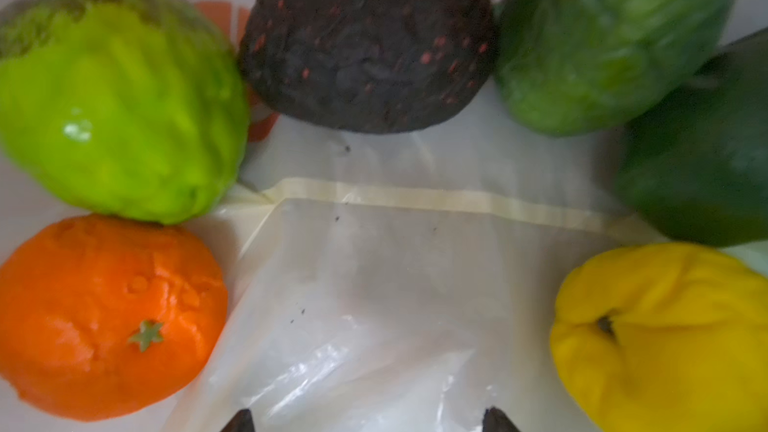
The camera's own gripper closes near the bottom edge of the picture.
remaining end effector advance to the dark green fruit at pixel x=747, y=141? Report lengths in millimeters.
29 millimeters.

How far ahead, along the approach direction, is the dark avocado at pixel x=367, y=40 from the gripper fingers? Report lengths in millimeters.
Roughly 49 millimeters.

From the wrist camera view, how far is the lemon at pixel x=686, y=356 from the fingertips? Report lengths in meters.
0.088 meters.

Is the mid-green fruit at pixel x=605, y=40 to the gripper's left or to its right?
It's right for the mid-green fruit at pixel x=605, y=40.

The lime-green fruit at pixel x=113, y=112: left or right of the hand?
Should be left.

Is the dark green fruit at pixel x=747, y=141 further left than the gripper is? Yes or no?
No

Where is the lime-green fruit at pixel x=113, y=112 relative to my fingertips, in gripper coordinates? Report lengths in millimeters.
Move 71 millimeters left, 76 millimeters up and 35 millimeters forward.

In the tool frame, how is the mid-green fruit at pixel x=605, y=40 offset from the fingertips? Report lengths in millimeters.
Measured from the fingertips in the gripper's own frame, the mid-green fruit at pixel x=605, y=40 lies 59 millimeters right, 92 millimeters up and 32 millimeters forward.

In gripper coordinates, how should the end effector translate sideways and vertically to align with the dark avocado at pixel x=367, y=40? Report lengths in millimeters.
To line the gripper up with the dark avocado at pixel x=367, y=40 in its own frame, it should move 1 millimeter left and 92 millimeters up.

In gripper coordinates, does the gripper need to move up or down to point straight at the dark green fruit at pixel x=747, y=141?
Go up.

